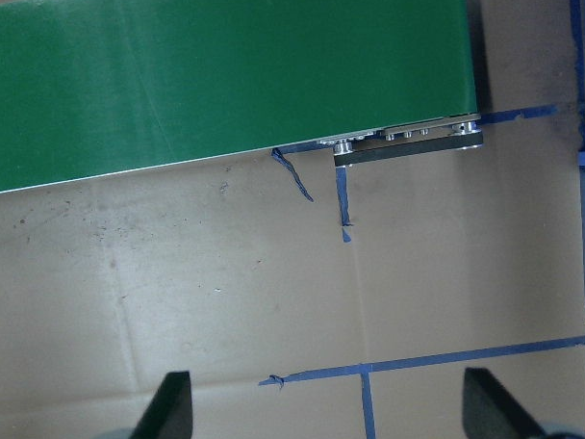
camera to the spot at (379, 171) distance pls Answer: roughly 44.5 centimetres
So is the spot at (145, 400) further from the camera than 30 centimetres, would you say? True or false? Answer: true
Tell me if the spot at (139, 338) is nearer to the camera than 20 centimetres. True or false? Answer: false
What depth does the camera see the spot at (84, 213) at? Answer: roughly 45.7 centimetres
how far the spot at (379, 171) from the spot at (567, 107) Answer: roughly 19.0 centimetres
